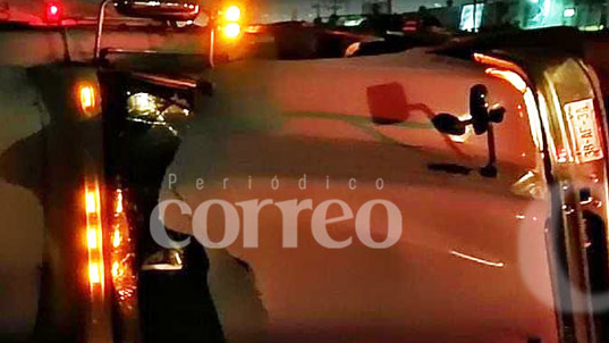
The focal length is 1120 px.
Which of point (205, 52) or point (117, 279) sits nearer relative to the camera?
point (117, 279)

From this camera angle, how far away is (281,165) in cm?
376

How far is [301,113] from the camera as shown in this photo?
153 inches

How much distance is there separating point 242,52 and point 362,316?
2055 millimetres

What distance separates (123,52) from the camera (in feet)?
16.7

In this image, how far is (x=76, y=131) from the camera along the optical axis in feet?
14.2

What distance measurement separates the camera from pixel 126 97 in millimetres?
4461

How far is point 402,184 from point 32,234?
159cm

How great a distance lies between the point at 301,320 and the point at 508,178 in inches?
32.3

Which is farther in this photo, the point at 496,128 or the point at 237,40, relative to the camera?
the point at 237,40

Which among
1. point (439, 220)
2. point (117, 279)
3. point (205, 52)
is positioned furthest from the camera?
point (205, 52)

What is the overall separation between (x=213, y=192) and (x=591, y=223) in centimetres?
131

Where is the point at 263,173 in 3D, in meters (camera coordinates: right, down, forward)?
(-0.14, 0.01, 3.75)

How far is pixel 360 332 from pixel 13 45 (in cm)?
209

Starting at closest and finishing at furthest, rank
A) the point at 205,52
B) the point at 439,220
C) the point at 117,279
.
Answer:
the point at 439,220 < the point at 117,279 < the point at 205,52

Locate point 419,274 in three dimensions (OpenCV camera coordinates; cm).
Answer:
(37, 33, 357)

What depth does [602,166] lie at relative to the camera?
389 cm

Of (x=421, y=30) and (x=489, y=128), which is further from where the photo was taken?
(x=421, y=30)

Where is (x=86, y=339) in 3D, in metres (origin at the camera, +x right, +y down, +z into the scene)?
(-0.85, 0.65, 4.31)

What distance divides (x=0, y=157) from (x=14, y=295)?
1.82ft

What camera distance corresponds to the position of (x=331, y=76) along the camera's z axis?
13.1 ft

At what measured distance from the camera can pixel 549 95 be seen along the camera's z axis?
12.5 feet

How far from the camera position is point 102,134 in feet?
14.3
